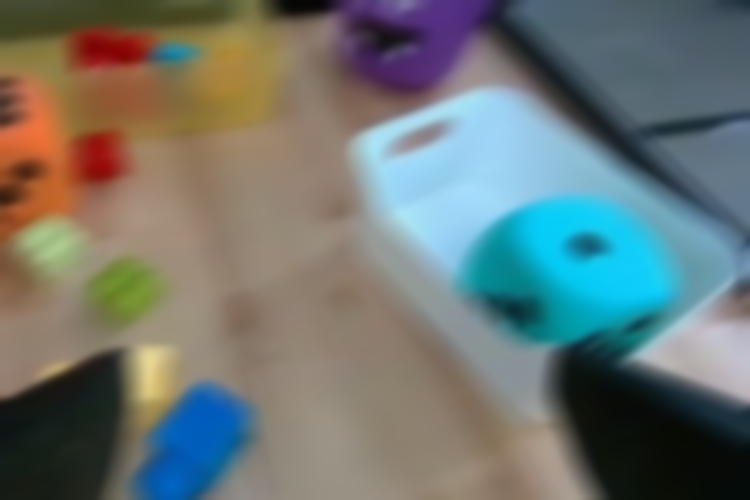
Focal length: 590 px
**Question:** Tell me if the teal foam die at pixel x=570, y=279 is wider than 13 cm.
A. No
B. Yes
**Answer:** A

